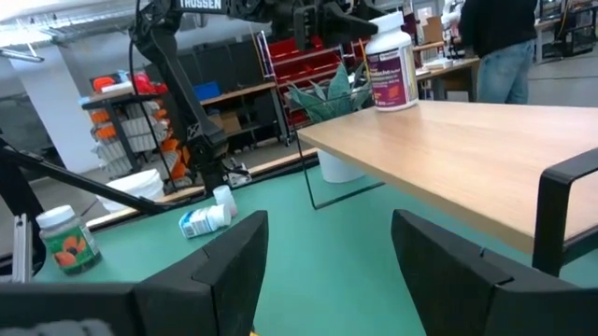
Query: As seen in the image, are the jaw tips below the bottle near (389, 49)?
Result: yes
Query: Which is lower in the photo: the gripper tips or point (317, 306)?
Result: point (317, 306)
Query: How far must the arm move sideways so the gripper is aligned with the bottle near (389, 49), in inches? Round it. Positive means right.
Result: 4
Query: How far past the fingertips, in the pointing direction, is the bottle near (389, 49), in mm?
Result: 338
